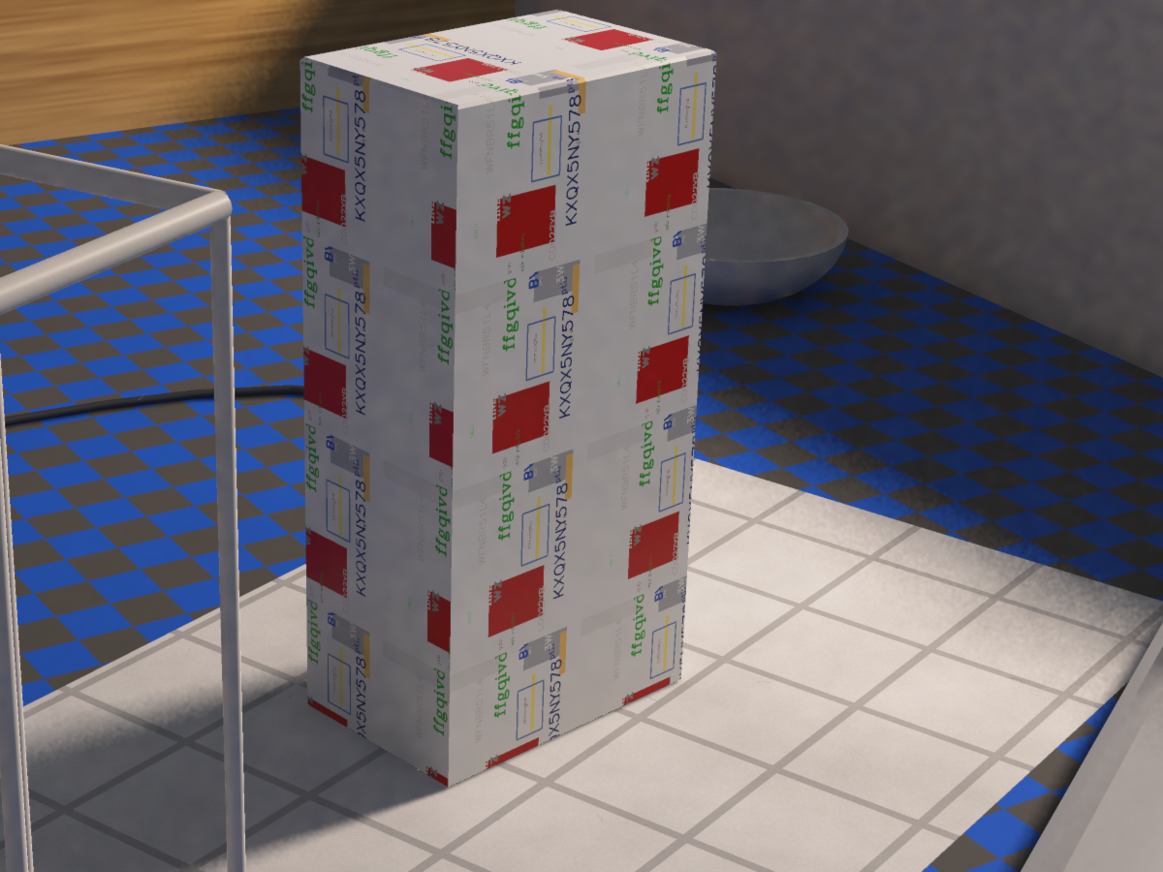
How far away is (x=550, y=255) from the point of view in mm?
589

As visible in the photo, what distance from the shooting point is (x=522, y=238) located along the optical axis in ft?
1.905

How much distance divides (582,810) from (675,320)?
0.425 feet

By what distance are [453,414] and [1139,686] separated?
0.204 meters

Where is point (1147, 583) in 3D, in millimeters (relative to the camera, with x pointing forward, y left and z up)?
(750, -176, -46)

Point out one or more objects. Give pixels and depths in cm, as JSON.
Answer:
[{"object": "box", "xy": [499, 378], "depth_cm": 59.0}]

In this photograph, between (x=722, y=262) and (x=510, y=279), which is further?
(x=722, y=262)

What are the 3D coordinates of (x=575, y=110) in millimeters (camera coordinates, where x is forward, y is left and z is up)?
(580, 2, 78)

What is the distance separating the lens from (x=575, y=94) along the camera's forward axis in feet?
1.897

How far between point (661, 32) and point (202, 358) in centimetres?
36.7

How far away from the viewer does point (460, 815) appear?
2.006ft

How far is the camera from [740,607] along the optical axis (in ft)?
2.378

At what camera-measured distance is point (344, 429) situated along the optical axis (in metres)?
0.615

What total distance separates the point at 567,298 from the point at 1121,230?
0.403m

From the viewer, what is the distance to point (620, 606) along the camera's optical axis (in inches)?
25.62

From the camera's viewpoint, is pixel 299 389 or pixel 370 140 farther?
pixel 299 389

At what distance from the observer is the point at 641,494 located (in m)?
0.643
